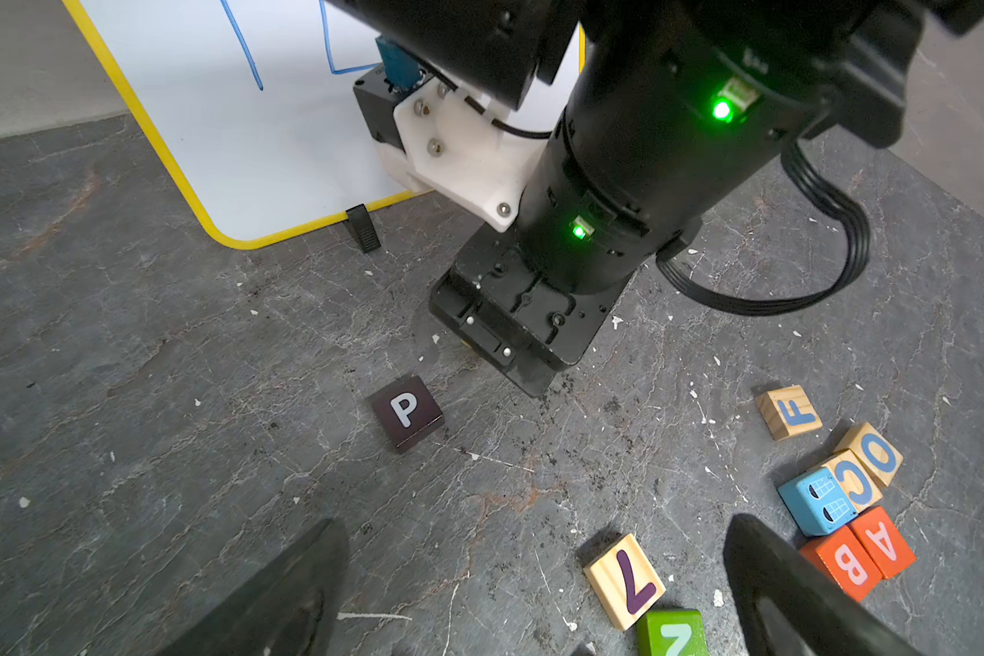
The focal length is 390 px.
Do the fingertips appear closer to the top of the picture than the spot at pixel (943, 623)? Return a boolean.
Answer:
True.
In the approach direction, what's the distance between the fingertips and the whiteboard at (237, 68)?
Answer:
Still 18.3 centimeters.
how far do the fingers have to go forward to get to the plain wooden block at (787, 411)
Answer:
14.9 centimeters or so.
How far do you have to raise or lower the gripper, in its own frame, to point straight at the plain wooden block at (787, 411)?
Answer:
It's 8.1 centimeters down in the gripper's frame.
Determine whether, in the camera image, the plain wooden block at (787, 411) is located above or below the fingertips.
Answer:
In the camera image, the plain wooden block at (787, 411) is above the fingertips.
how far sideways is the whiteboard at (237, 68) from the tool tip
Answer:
For the whiteboard at (237, 68): 16.1 centimeters left.
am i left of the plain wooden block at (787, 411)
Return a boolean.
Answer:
True
